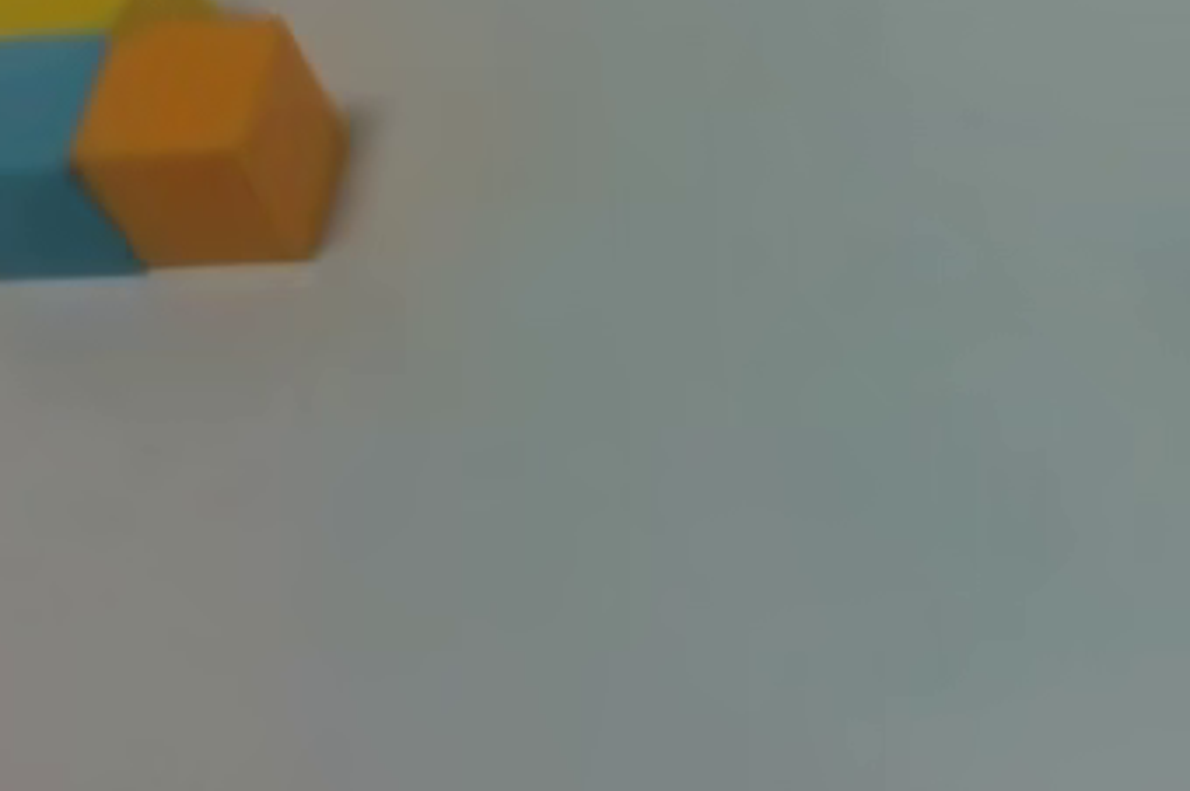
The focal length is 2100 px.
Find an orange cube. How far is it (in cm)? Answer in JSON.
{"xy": [204, 145], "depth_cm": 44.9}
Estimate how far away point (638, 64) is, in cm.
50.3
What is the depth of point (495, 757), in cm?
39.5
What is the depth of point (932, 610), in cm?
40.0
